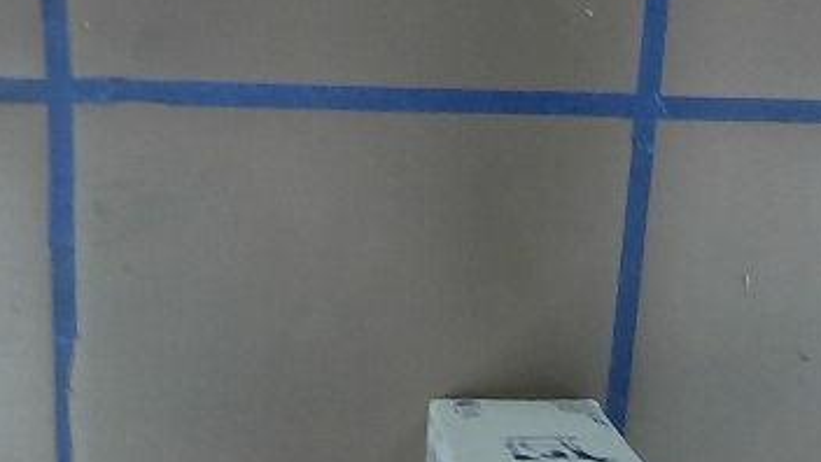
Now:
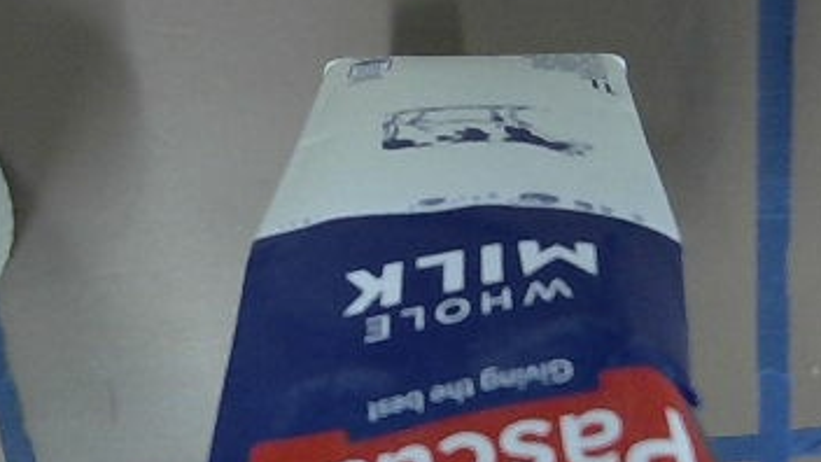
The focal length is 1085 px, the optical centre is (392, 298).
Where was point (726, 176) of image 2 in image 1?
out of view
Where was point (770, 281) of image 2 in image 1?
out of view
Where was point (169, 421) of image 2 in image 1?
out of view
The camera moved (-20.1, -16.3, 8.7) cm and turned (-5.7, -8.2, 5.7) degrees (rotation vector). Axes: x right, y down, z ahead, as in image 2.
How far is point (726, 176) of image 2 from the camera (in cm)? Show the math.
Same point in image 1: out of view, so can't triangulate
Depth by eye ~ 31.7 cm
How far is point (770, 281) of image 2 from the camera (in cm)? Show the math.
Same point in image 1: out of view, so can't triangulate
Depth by eye ~ 32.8 cm
